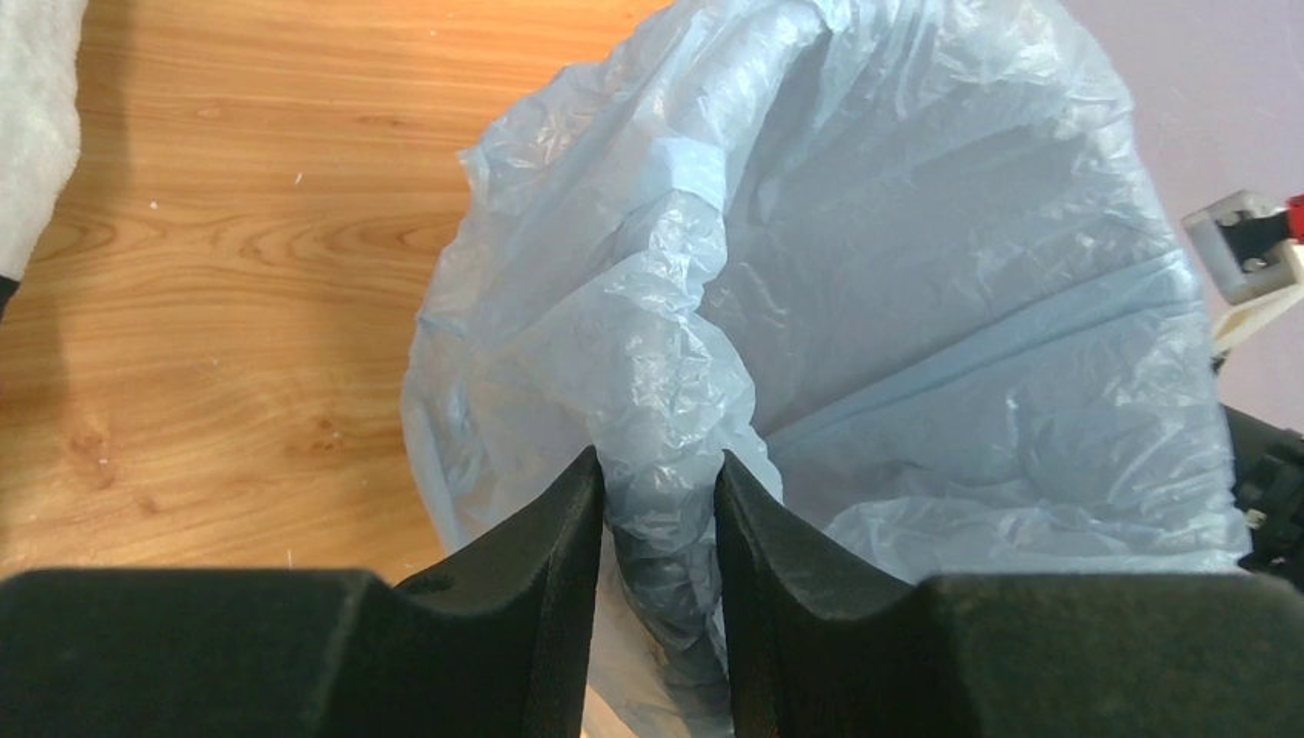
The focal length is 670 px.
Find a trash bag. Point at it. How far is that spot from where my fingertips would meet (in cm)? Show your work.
Where the fingertips would meet: pixel (660, 458), depth: about 14.9 cm
Trash bag: pixel (812, 257), depth: about 28.9 cm
Ahead = object depth - fingertip depth = 28.9 - 14.9 = 14.0 cm
Right of the fingertips: about 6.5 cm
Down from the fingertips: about -7.0 cm
Distance = sqrt(ahead^2 + right^2 + down^2) = sqrt(14.0^2 + 6.5^2 + (-7.0)^2) = 16.9 cm
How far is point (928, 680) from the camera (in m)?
0.036
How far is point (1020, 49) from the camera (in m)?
0.209
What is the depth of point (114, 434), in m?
0.288
